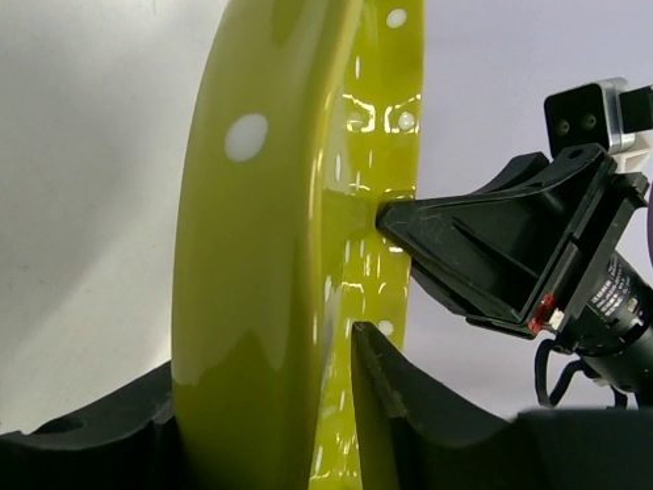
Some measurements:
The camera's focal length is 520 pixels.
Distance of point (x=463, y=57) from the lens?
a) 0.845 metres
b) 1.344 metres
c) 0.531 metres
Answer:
c)
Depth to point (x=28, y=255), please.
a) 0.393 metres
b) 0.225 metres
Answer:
b)
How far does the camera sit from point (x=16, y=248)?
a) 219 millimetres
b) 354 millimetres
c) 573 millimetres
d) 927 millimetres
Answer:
a)
